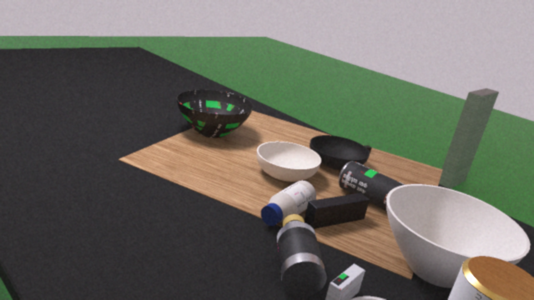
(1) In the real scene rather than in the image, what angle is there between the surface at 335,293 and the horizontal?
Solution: 90 degrees.
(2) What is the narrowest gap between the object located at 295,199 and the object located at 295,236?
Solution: 10 mm.
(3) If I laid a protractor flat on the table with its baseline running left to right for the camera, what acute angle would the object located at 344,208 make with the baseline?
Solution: 29 degrees.
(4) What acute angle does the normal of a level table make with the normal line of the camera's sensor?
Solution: 67 degrees.
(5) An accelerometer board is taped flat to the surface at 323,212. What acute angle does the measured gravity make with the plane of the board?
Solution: 1 degree.
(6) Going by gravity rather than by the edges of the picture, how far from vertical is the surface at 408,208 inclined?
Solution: 29 degrees.
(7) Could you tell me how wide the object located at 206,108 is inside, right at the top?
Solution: 156 mm.
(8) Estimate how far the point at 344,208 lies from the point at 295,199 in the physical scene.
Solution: 78 mm.
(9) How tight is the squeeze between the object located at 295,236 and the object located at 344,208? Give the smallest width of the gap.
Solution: 32 mm.
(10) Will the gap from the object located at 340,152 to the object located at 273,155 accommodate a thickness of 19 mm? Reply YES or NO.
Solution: NO.
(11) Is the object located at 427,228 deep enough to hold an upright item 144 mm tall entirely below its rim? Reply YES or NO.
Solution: NO.
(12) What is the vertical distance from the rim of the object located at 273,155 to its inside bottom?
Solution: 37 mm.
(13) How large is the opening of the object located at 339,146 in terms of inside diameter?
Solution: 116 mm.
